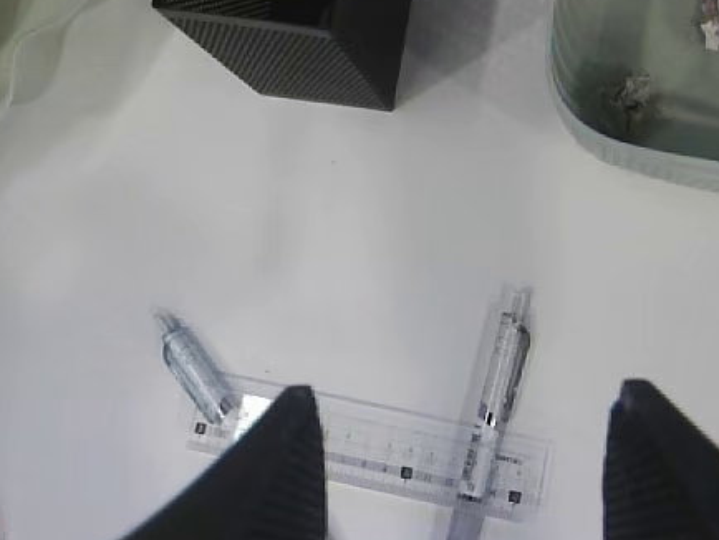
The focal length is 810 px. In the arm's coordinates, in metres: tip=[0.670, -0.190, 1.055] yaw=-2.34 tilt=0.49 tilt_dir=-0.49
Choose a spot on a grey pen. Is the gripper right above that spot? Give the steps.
Grey pen: at (509, 353)
Where the gripper would land: (529, 313)
Error right in the picture ≈ -0.009 m
Error up in the picture ≈ -0.018 m
Picture right, in the arm's axes = (cos(yaw), sin(yaw)) = (cos(-2.34), sin(-2.34)) = (-0.696, -0.718)
Picture up, in the arm's axes = (-sin(yaw), cos(yaw)) = (0.718, -0.696)
Move = error right × picture right + error up × picture up = -0.009 × (-0.696, -0.718) + (-0.018) × (0.718, -0.696) = (-0.007, 0.019) m
Goal = tip + move = (0.670, -0.190) + (-0.007, 0.019) = (0.663, -0.171) m
Length of the move = √((-0.007)² + 0.019²) = 0.02025 m
Lined up (within 0.02 m)? 0.02025 ≥ 0.02, so no
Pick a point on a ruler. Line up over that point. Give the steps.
Ruler: at (388, 449)
Where the gripper would land: (529, 313)
Error right in the picture ≈ -0.065 m
Error up in the picture ≈ -0.063 m
Picture right, in the arm's axes = (cos(yaw), sin(yaw)) = (cos(-2.34), sin(-2.34)) = (-0.696, -0.718)
Picture up, in the arm's axes = (-sin(yaw), cos(yaw)) = (0.718, -0.696)
Move = error right × picture right + error up × picture up = -0.065 × (-0.696, -0.718) + (-0.063) × (0.718, -0.696) = (0.000, 0.091) m
Goal = tip + move = (0.670, -0.190) + (0.000, 0.091) = (0.670, -0.099) m
Length of the move = √(0.000² + 0.091²) = 0.091 m
Lined up already (within 0.02 m)? 0.091 ≥ 0.02, so no
